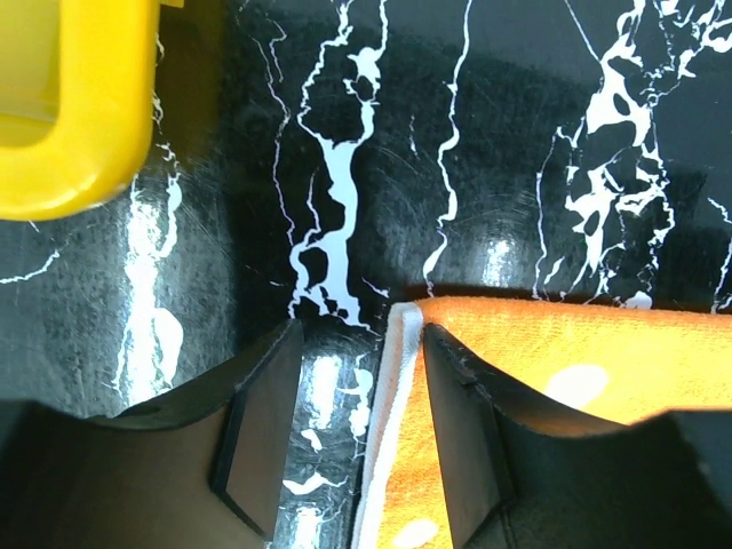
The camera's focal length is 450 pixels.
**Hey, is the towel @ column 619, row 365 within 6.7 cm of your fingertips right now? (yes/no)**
No

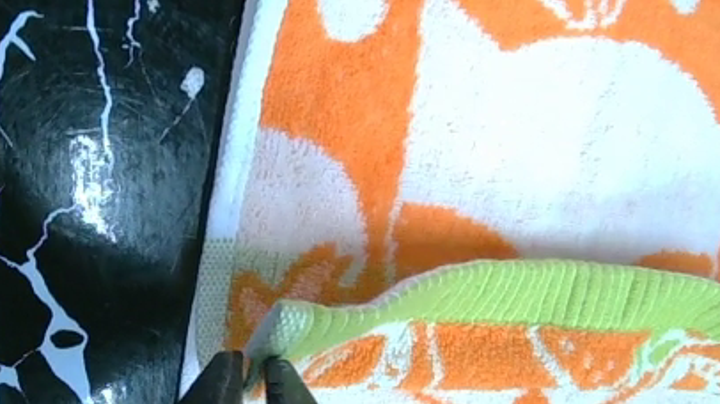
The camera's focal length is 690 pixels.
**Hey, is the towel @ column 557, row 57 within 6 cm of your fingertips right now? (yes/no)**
No

